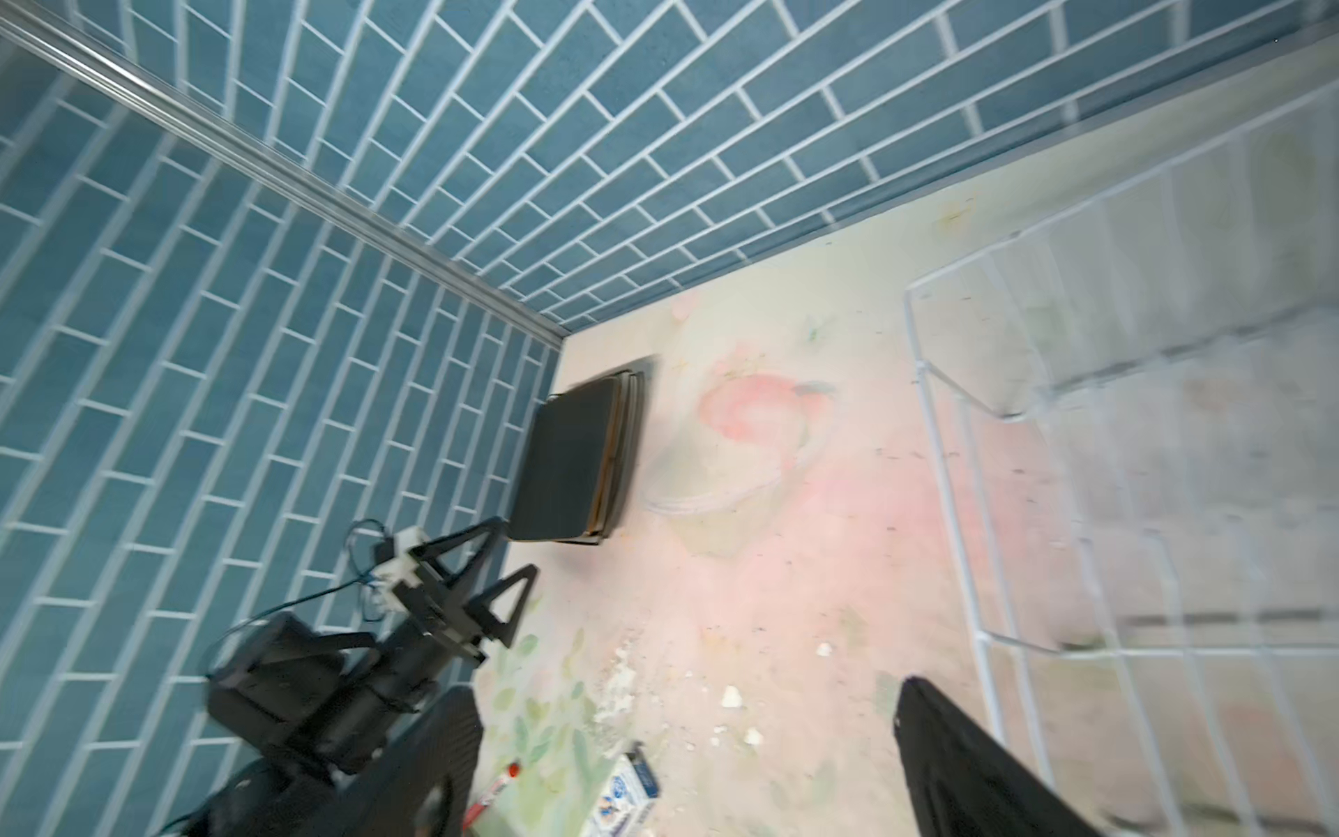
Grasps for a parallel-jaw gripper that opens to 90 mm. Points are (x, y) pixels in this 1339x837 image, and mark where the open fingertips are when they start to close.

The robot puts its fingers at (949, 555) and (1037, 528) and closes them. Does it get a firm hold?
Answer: Yes

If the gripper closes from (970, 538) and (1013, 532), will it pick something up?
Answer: Yes

